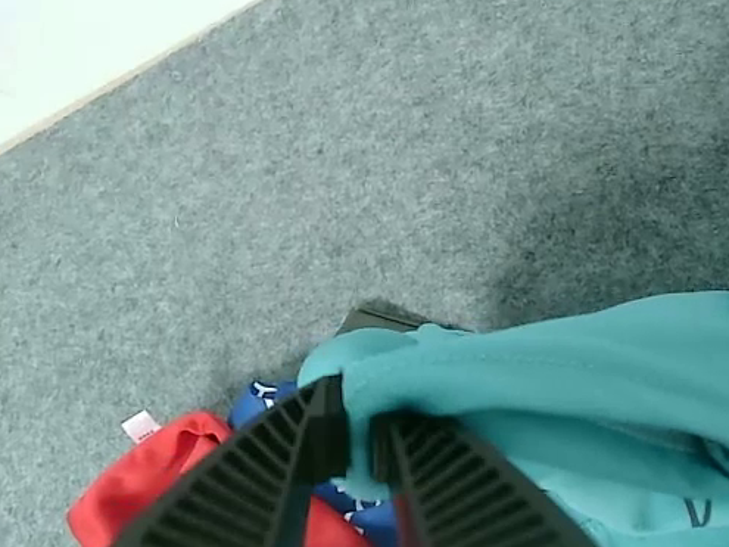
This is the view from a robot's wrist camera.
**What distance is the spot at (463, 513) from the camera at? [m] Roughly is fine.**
0.09 meters

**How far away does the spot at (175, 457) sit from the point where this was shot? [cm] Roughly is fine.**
35 centimeters

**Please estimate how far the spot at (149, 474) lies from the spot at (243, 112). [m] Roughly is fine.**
0.23 meters

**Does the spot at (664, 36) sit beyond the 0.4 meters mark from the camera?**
no

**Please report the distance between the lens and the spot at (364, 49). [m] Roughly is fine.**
0.41 meters

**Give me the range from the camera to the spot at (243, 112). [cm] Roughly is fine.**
44 centimeters

